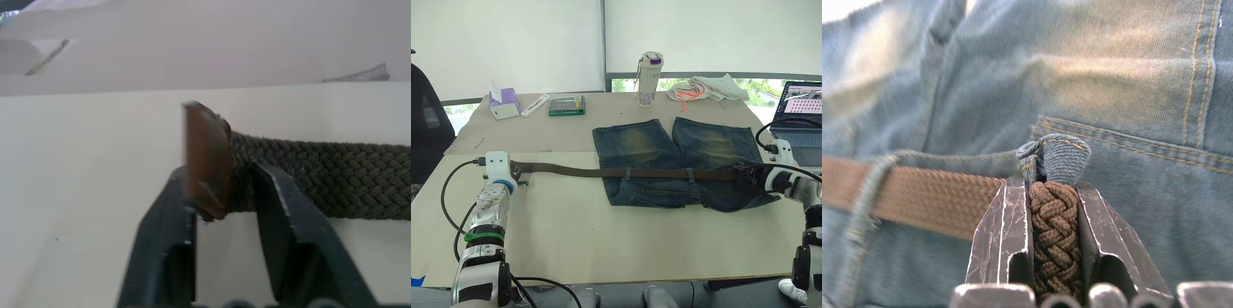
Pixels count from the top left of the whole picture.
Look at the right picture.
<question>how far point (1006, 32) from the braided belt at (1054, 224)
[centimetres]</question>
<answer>I get 18.7 cm.</answer>
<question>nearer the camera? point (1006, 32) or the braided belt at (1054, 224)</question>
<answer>That would be the braided belt at (1054, 224).</answer>
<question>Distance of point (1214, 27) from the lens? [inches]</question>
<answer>6.0 in from the camera.</answer>
